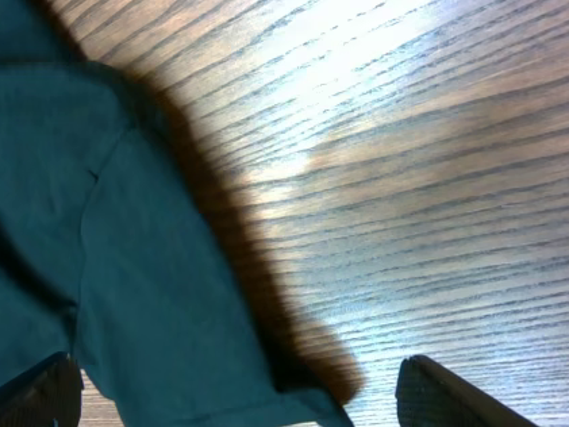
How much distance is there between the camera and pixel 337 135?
0.605 feet

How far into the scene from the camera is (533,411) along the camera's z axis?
202mm

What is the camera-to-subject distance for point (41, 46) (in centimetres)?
19.9

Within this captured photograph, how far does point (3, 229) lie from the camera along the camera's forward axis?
0.23 meters

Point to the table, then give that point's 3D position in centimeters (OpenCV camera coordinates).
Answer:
[458,137], at (6.5, -2.9, 17.3)

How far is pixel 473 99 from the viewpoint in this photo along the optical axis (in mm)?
167

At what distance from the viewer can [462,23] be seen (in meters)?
0.16

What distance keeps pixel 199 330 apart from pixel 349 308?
0.240 ft

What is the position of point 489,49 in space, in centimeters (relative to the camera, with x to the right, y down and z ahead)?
(7.1, -5.7, 16.1)

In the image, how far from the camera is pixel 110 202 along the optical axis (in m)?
0.20

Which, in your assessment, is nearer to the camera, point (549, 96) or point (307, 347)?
point (549, 96)

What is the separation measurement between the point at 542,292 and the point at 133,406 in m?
0.22

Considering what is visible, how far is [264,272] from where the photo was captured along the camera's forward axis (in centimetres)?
21.5

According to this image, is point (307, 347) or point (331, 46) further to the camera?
point (307, 347)

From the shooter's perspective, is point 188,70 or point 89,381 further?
point 89,381

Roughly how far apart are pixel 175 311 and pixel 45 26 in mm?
151

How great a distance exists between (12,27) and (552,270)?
10.26 inches

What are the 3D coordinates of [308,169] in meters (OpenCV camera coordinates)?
(0.010, -0.019, 0.192)
